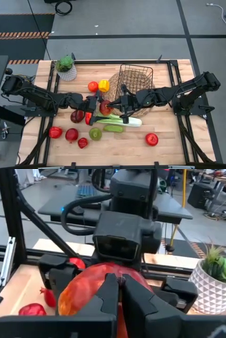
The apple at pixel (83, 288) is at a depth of 0.119 m.
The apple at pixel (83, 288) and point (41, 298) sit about 0.409 m from each other.
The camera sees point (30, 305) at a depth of 0.382 m.
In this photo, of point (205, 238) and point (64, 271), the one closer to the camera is point (64, 271).
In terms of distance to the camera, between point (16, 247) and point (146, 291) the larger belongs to point (16, 247).
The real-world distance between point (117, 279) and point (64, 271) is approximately 0.114 m.
